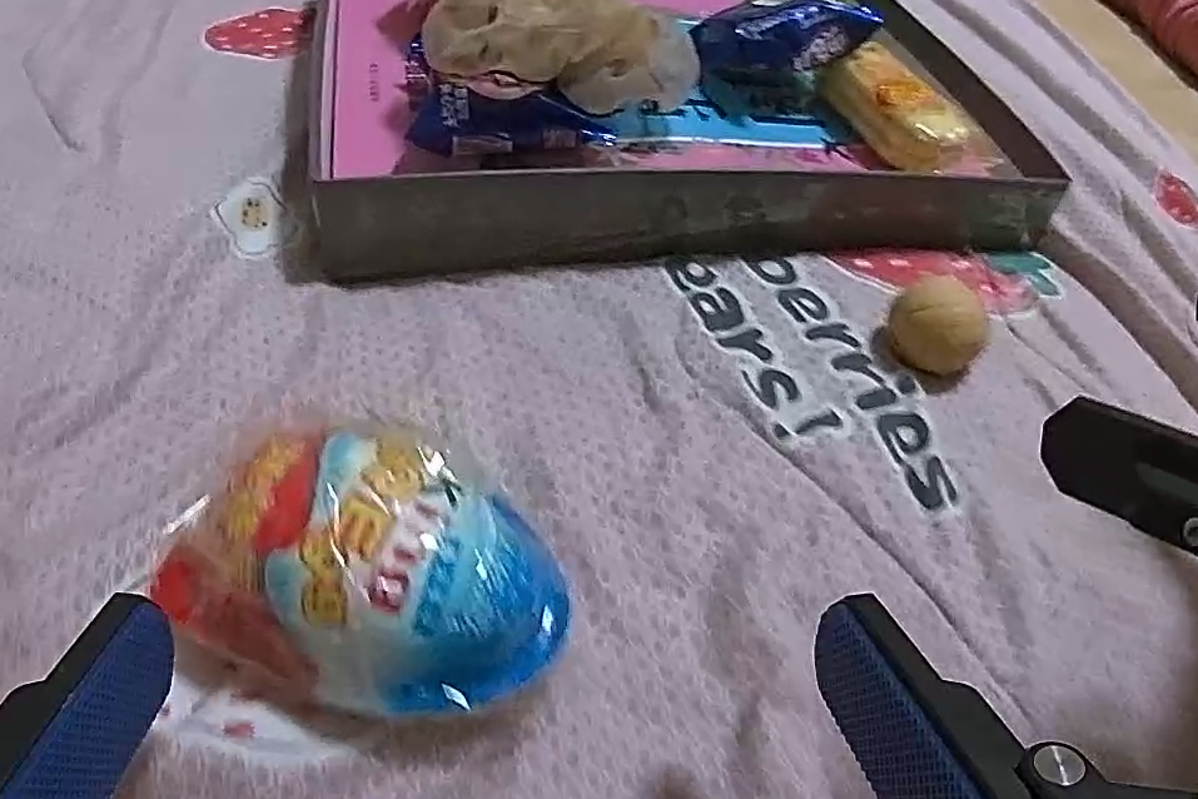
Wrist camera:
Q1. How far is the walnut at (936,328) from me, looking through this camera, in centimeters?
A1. Approx. 20.3 cm

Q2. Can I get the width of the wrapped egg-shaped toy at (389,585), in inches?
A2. Approx. 2.5 in

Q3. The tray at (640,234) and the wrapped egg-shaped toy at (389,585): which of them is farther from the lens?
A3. The tray

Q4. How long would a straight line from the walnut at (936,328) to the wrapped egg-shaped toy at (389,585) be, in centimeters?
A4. Approx. 17.6 cm

